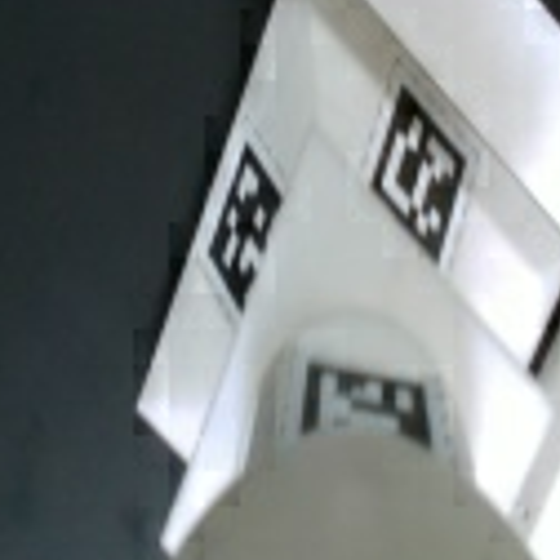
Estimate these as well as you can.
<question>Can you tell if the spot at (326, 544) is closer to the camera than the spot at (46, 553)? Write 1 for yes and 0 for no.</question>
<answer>1</answer>
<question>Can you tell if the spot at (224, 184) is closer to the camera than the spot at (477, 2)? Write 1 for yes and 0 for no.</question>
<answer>0</answer>
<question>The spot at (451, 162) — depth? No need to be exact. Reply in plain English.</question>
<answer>17 cm.</answer>
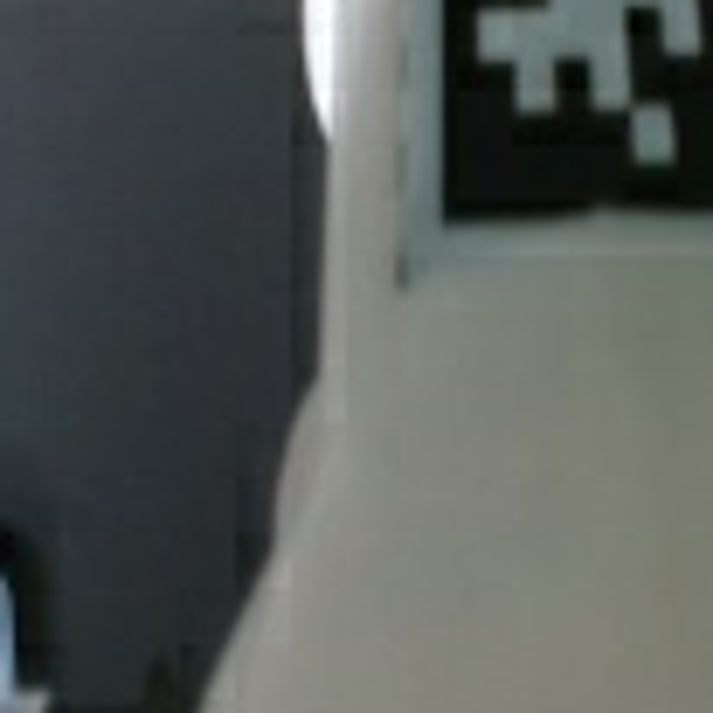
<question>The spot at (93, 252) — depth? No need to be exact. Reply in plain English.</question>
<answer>27 cm.</answer>
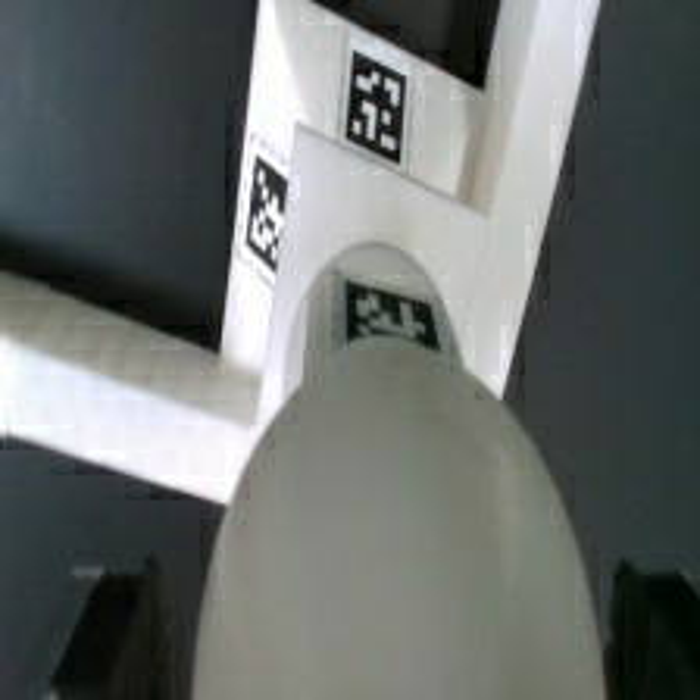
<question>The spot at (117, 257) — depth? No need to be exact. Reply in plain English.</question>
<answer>19 cm.</answer>
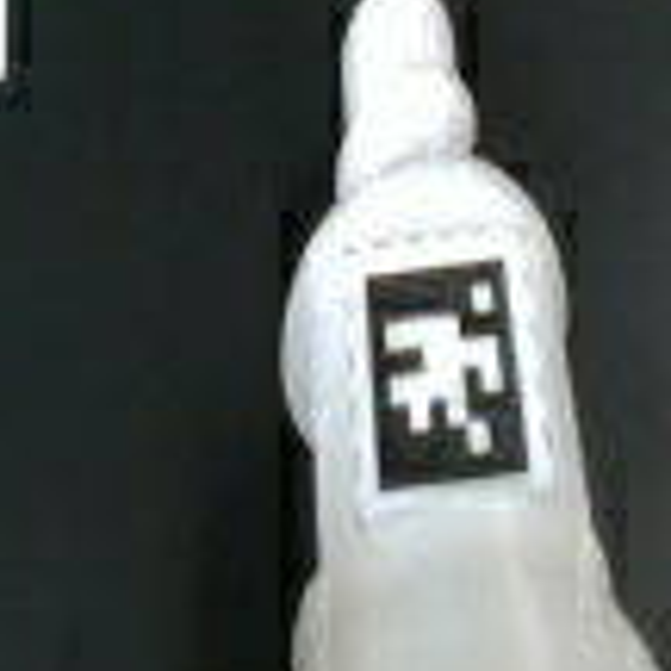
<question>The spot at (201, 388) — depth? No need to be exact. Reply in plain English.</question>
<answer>18 cm.</answer>
